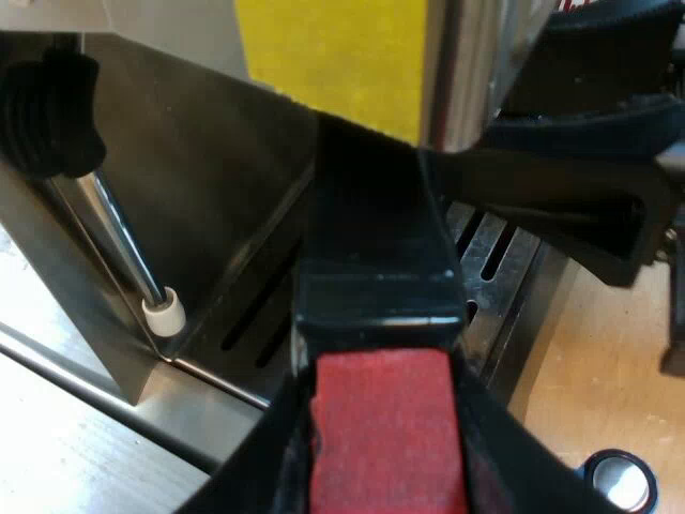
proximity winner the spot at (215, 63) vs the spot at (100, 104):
the spot at (215, 63)
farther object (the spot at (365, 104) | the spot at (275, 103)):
the spot at (275, 103)
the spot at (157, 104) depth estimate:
196 mm
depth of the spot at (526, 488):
77 mm
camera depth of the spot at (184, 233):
235 mm
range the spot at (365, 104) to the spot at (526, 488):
48 mm
